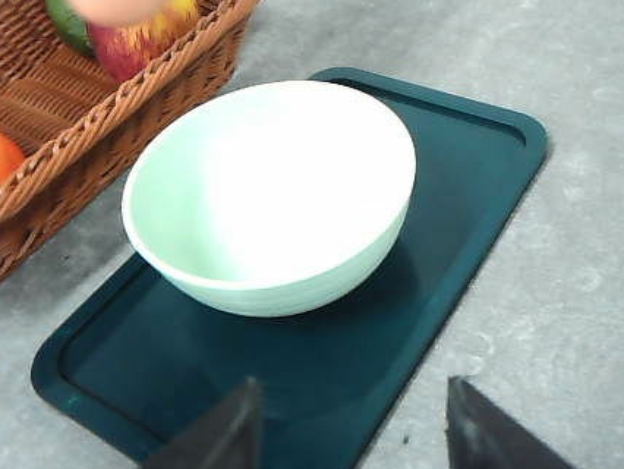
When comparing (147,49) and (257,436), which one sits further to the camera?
(147,49)

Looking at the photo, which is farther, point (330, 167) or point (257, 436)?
point (330, 167)

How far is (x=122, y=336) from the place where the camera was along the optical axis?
0.333m

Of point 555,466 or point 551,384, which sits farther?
point 551,384

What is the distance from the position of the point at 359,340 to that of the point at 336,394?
0.029 m

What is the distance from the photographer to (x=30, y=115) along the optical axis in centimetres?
45.4

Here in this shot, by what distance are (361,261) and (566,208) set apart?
13.2cm

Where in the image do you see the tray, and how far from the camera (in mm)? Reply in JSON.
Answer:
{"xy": [456, 185], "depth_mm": 359}

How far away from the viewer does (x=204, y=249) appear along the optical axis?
338 millimetres

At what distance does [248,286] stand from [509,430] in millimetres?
175

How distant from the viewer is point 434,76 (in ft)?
1.408

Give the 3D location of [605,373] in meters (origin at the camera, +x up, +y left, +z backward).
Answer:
(-0.060, -0.126, -0.279)

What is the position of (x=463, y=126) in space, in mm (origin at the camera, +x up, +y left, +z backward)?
(64, -90, -389)

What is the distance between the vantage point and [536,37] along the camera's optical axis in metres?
0.437

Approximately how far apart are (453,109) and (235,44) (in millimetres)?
150

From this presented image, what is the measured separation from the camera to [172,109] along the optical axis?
0.417 meters

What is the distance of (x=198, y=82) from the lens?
42.5 cm

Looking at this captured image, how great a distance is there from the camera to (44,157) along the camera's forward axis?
0.336m
